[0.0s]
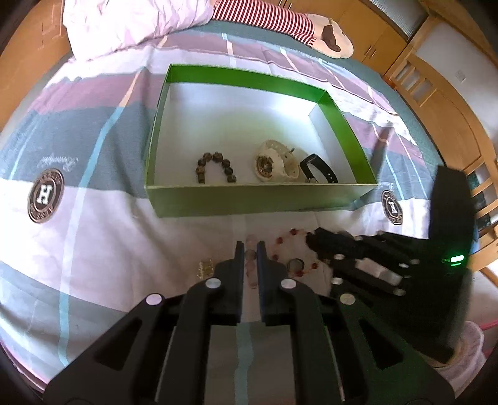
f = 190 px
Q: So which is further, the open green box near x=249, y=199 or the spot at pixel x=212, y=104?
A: spot at pixel x=212, y=104
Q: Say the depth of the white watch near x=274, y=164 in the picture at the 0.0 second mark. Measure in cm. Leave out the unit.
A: 22.2
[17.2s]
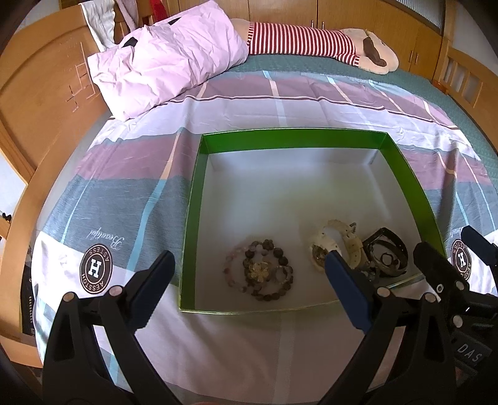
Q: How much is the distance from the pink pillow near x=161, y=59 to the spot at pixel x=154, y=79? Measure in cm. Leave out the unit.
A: 6.6
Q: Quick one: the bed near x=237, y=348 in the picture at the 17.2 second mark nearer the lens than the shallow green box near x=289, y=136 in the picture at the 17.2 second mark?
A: yes
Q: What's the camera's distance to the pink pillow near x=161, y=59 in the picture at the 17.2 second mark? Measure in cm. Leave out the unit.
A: 38.9
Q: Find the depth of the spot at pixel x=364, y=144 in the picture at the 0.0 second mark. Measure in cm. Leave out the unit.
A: 38.6
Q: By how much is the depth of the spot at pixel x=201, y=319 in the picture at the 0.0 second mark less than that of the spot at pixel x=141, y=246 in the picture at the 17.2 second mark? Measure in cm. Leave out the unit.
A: 17.0
